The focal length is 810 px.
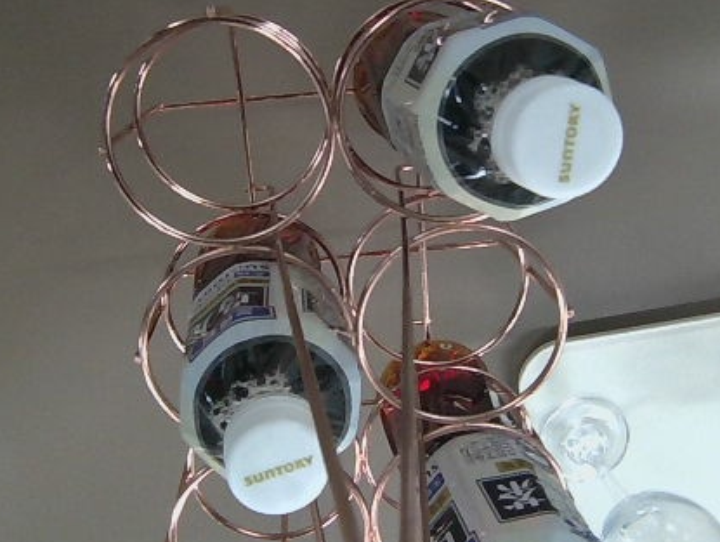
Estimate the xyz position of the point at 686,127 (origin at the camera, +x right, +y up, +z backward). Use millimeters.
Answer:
(230, 101, -569)

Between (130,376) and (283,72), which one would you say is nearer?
(283,72)

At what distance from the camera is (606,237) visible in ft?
1.928

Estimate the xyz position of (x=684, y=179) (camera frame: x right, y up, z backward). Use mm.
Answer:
(233, 66, -581)

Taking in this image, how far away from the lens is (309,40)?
52.5 cm

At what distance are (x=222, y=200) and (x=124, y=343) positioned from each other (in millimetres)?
126

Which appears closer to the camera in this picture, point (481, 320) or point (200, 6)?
point (200, 6)

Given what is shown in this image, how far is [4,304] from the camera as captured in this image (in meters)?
0.556

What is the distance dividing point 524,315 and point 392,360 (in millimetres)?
104

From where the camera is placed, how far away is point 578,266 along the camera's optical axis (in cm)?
59.3

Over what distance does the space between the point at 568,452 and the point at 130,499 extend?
0.337 meters

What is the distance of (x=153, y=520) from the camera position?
622 millimetres

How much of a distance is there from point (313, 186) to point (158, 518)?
0.950ft

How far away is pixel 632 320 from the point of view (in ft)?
1.999

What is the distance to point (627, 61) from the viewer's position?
0.551 meters

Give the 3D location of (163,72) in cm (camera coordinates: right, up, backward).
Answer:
(-12.8, 13.0, -52.1)

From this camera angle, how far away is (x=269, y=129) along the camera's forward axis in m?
0.540

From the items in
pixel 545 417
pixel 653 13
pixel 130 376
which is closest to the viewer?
pixel 653 13

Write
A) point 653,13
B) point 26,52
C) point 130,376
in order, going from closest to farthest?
point 26,52, point 653,13, point 130,376

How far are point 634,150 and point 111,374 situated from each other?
404 millimetres

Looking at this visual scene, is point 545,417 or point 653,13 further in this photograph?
point 545,417

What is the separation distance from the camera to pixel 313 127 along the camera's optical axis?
54.3 cm

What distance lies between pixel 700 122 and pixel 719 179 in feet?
0.150
